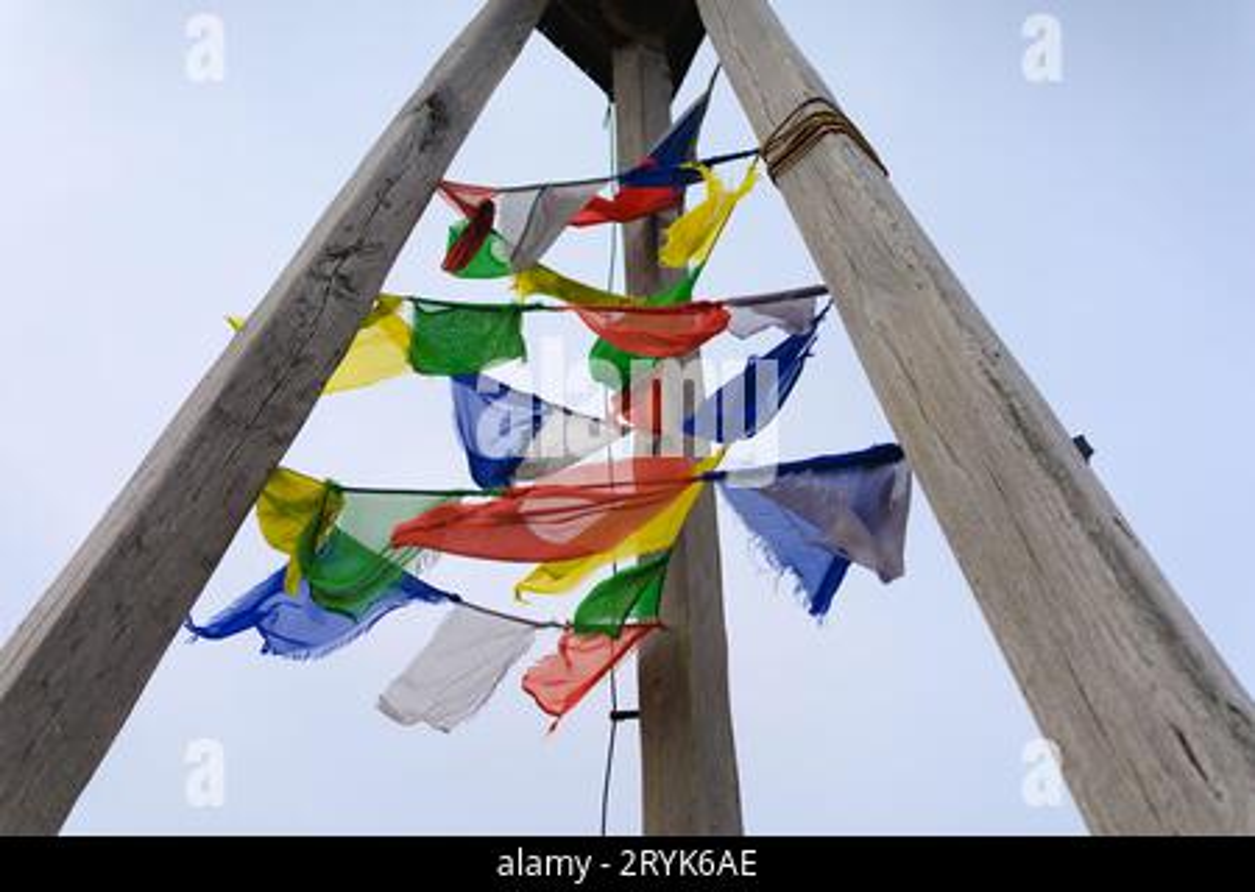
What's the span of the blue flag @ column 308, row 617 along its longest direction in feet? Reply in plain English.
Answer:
I'd say 1.2 feet.
